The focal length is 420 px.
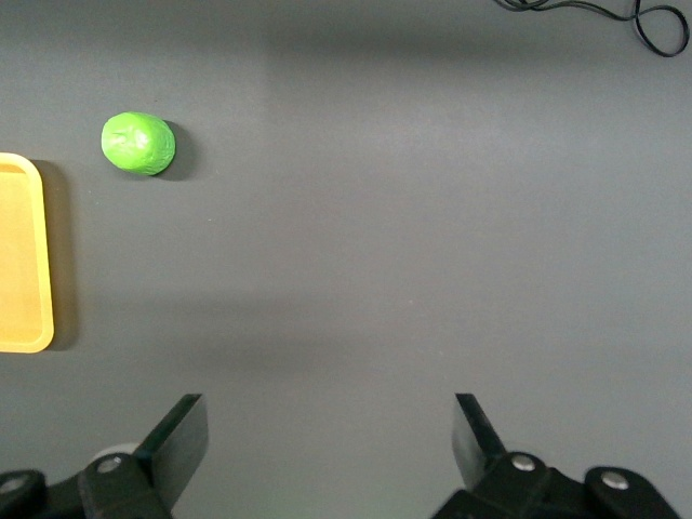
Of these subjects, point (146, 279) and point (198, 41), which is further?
point (146, 279)

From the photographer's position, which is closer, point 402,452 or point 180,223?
point 180,223

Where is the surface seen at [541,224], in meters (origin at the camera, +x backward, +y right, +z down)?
(-0.549, 0.253, -0.049)

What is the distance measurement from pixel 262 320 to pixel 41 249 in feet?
0.983

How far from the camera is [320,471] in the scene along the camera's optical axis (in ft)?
2.039

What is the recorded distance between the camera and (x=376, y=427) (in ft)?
1.989

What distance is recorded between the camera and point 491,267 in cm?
56.1

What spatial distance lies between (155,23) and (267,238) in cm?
29.8

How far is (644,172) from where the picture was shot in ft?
1.755

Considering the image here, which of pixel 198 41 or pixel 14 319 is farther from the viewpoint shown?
pixel 14 319

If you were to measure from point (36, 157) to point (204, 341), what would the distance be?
327 mm

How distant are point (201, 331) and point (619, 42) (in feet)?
2.144

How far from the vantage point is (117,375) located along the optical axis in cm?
59.7

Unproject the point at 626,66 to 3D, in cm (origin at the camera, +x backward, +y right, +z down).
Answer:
(-51.2, 34.3, -24.1)

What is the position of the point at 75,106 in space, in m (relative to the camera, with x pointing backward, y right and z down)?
(-0.531, -0.350, -0.198)

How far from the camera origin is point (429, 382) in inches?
23.32

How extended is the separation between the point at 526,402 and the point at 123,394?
58.1 cm

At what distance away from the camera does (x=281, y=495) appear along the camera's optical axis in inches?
24.81

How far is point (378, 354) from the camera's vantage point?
58.5 centimetres

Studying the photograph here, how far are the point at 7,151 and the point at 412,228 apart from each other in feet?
1.774

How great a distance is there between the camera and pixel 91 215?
55.6cm
